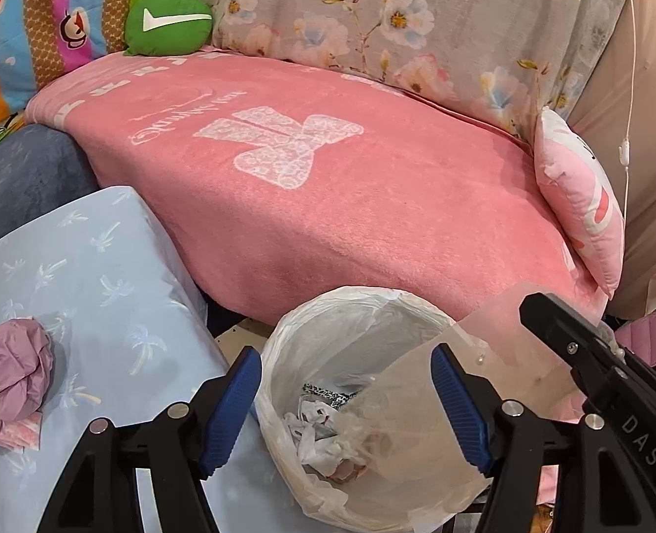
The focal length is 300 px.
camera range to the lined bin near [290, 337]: 27.5 cm
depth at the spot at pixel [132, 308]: 26.7 cm
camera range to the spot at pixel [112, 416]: 19.2 cm
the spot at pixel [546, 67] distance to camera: 50.0 cm
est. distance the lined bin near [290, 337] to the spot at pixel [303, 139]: 33.2 cm
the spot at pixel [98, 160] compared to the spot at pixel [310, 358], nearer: the spot at pixel [310, 358]
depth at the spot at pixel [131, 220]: 34.5 cm
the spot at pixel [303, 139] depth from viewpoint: 46.5 cm
